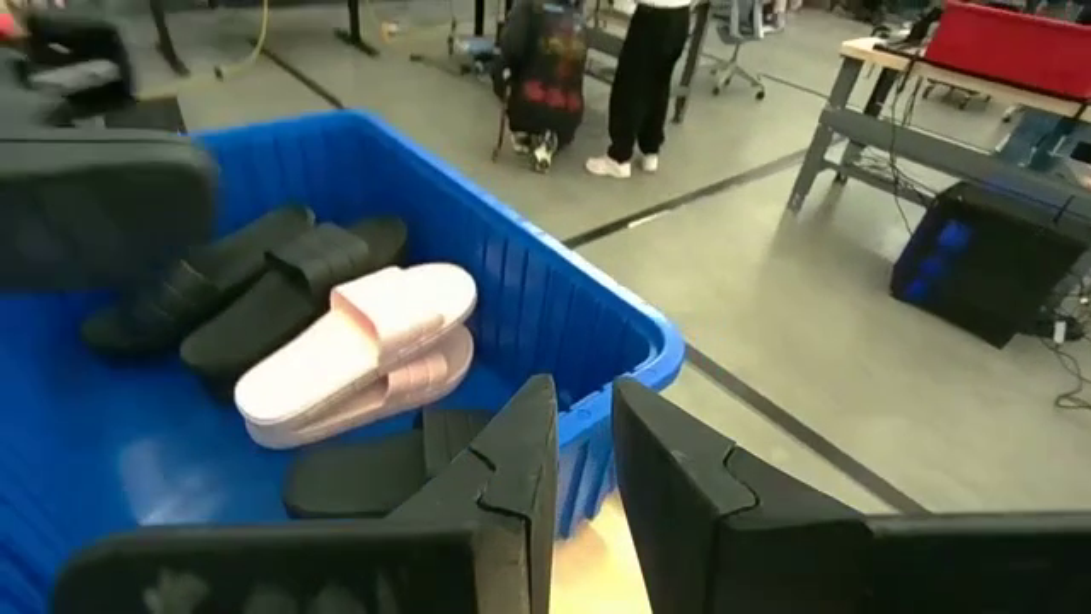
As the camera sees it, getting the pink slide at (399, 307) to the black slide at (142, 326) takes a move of 28.6 cm left, 2.1 cm down and 4.2 cm forward.
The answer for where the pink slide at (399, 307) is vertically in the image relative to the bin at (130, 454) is up.
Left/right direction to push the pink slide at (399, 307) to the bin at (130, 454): left.
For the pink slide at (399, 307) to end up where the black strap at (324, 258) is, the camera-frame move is 8.7 cm left, 5.1 cm up and 3.5 cm forward.
